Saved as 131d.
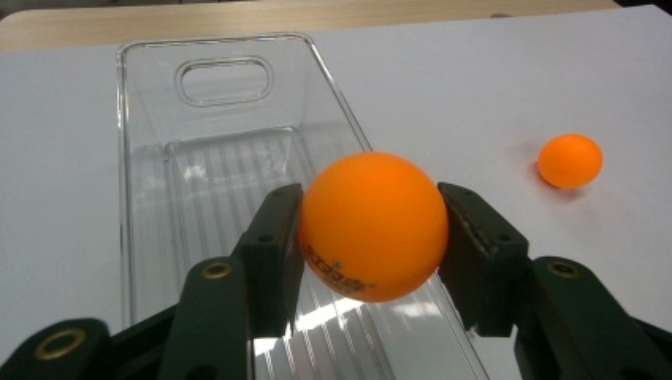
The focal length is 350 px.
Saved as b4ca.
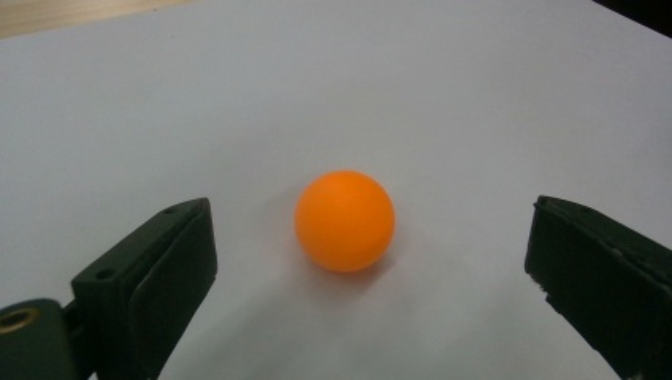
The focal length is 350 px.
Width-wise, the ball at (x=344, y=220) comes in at 3.8 centimeters.
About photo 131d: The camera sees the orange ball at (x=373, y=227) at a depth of 6.7 centimeters.
